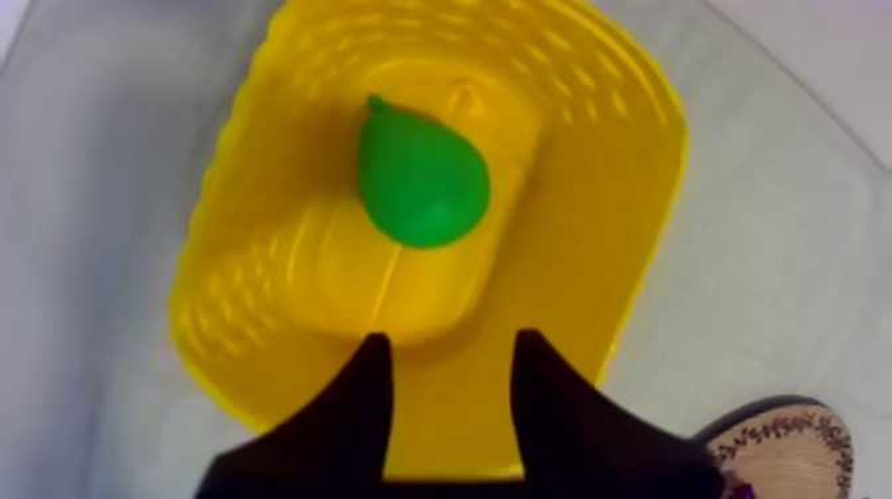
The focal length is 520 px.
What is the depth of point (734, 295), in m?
0.341
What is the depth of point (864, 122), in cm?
32.8
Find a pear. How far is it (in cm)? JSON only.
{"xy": [422, 167], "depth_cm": 23.9}
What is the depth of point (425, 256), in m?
0.308
